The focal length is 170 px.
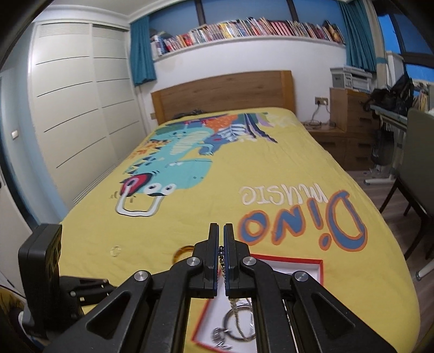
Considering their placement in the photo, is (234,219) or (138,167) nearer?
(234,219)

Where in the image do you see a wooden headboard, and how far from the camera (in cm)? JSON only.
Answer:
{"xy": [222, 91], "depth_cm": 154.6}

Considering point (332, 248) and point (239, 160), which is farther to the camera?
point (239, 160)

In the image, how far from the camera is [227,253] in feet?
0.28

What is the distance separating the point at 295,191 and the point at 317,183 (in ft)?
0.34

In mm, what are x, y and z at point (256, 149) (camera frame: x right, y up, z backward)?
(191, 192, -867)

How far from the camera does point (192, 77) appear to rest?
1.54 meters

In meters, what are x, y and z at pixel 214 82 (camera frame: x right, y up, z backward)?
(-0.063, 1.062, -1.503)

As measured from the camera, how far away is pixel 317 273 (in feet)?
0.87

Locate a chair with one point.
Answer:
(417, 167)

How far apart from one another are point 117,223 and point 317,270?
0.62 meters

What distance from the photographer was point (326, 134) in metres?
1.28

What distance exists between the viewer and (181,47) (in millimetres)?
1357

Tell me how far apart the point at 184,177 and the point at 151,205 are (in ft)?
0.67

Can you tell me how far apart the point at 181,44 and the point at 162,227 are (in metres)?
1.92

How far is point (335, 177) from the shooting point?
53.9 cm

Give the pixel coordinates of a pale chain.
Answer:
[221,252]

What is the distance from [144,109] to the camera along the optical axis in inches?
72.04

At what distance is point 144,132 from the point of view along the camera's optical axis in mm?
1938

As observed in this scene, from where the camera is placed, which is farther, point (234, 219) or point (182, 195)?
point (182, 195)

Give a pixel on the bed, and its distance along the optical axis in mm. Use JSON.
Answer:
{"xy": [353, 267], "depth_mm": 247}
